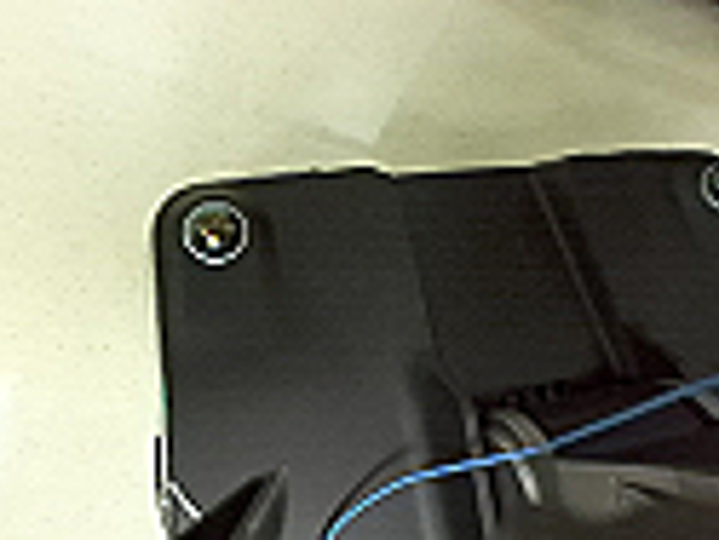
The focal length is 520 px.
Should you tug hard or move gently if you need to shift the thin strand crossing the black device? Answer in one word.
Gently
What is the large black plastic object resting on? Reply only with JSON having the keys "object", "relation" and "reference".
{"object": "black plastic object", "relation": "on", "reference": "pale speckled surface"}
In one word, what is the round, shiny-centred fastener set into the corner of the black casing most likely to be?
Screw
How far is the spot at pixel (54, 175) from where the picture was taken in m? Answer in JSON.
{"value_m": 0.715}
